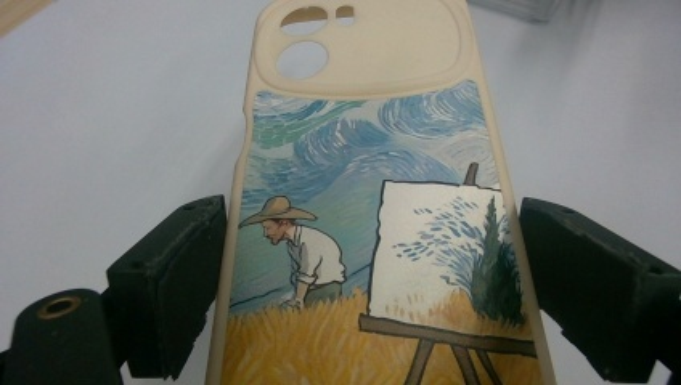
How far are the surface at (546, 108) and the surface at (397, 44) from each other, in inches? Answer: ~7.0 in
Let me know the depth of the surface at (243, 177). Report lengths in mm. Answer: ~92 mm
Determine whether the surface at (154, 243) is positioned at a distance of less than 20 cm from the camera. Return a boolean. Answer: True
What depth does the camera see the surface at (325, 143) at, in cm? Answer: ~9.4 cm
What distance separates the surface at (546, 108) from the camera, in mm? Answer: ~241 mm
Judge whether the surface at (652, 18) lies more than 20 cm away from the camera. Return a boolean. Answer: True
